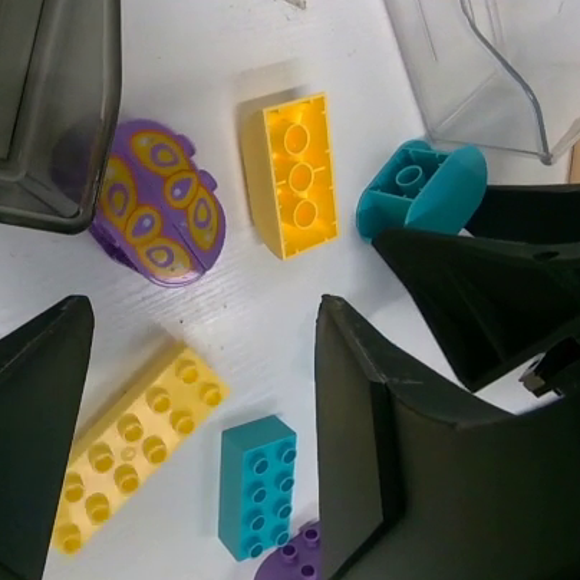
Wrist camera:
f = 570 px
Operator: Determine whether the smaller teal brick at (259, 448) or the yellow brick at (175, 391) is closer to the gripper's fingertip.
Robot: the yellow brick
